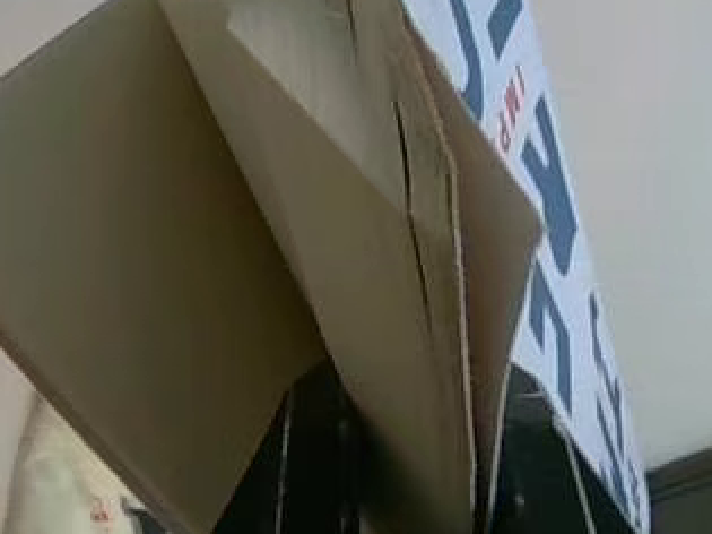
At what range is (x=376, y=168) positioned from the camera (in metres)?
0.079

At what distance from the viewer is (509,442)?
3.18 inches

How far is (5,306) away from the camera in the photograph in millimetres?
99

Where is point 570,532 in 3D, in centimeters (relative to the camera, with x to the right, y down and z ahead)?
(1.7, 2.1, 7.4)

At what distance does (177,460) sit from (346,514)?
0.120ft

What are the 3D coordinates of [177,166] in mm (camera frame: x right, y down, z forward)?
(-21, -12, 106)

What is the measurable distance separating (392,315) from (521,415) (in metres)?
0.015

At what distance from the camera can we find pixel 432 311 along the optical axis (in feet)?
0.253

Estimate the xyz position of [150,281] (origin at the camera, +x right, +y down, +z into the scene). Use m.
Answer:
(-0.023, 0.002, 0.105)

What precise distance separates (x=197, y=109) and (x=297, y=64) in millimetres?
25

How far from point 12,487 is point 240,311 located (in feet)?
2.145

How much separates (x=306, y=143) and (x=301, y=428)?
0.026m

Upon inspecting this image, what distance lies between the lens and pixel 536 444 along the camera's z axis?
0.081 meters

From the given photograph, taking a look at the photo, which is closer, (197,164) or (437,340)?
(437,340)

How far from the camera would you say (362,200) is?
0.080m

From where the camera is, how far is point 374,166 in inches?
3.11

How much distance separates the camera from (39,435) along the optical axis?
2.539 ft

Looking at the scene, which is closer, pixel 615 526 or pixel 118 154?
pixel 615 526

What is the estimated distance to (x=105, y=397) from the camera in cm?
10.2

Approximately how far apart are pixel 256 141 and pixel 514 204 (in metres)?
0.029

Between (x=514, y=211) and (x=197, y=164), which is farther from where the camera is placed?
(x=197, y=164)
